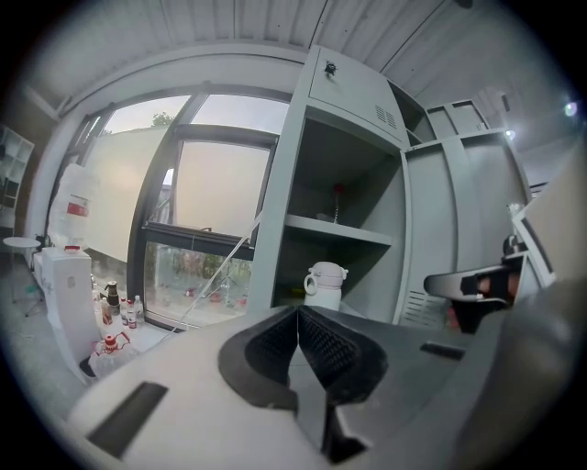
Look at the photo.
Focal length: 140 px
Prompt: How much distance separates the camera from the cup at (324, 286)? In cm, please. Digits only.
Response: 23.1

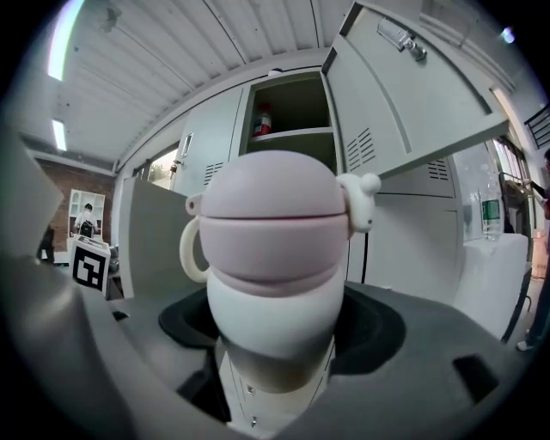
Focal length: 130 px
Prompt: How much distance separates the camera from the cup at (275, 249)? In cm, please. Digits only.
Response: 4.1

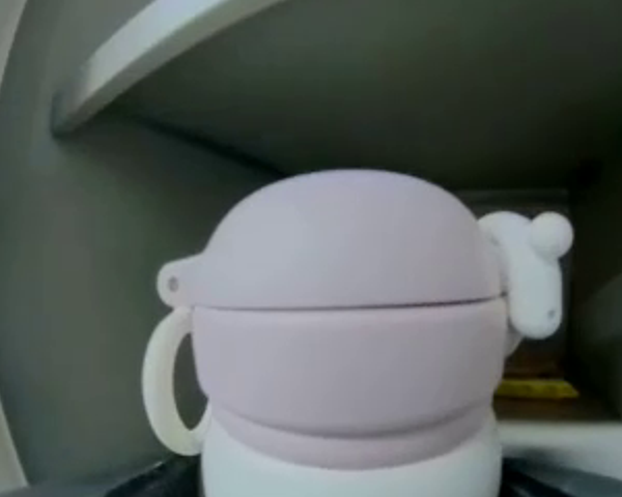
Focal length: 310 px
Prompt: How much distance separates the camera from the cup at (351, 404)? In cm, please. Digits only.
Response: 3.9

